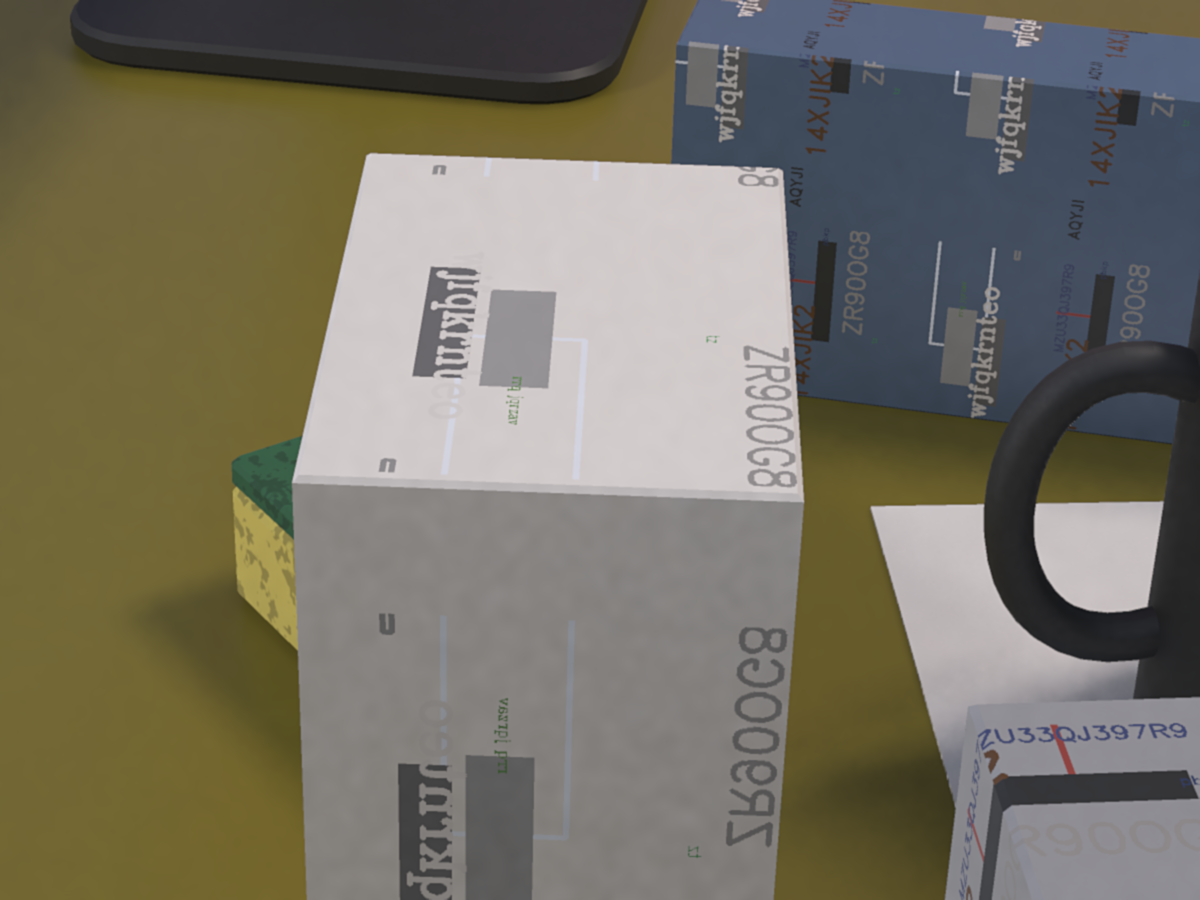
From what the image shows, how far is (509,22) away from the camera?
858 millimetres

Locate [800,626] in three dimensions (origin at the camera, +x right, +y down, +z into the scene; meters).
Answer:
(0.043, 0.038, 0.605)

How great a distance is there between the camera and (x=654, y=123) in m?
0.822

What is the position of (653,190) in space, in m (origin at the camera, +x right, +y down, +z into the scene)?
(0.008, -0.040, 0.434)

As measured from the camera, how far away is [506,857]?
39.2 cm

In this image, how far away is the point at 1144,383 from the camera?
0.525 m

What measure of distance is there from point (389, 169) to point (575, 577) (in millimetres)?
98

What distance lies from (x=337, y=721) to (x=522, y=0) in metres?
0.523

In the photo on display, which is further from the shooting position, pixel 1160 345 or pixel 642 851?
pixel 1160 345

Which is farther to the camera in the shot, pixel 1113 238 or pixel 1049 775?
pixel 1113 238

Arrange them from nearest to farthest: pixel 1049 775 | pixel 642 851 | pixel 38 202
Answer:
pixel 1049 775
pixel 642 851
pixel 38 202

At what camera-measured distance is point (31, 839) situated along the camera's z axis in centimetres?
53.8

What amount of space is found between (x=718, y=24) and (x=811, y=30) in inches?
0.86

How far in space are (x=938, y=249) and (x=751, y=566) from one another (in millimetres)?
307

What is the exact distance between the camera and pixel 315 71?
2.738 feet

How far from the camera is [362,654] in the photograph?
1.229ft

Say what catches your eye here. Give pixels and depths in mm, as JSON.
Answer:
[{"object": "mug", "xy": [1178, 548], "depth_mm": 543}]

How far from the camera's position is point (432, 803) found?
387 mm
